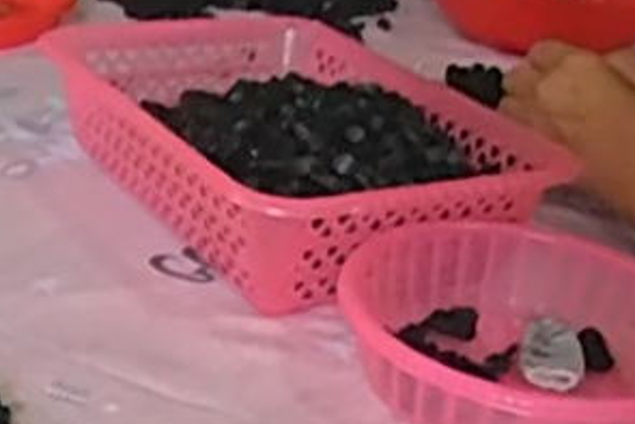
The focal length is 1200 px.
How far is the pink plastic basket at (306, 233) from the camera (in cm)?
73.1
